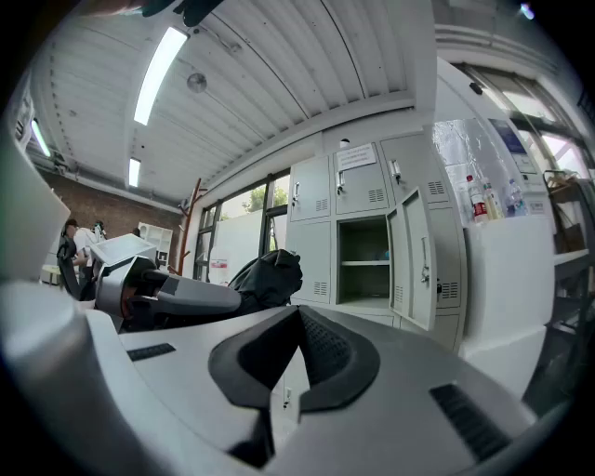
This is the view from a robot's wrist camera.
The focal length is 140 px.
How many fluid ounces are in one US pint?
16 fluid ounces
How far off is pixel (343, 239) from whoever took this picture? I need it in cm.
98.0cm
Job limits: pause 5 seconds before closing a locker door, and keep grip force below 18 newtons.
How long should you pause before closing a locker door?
5 seconds
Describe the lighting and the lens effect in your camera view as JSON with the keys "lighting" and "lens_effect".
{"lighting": "ceiling lights and daylight from windows", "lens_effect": "strong fisheye distortion with dark corners"}
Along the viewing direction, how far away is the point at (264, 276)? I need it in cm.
17.9cm
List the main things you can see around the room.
Lockers, bottles, windows, ceiling lights, people, a black fabric item
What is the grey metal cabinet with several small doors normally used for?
It is used to store personal belongings in separate compartments that can be shut.
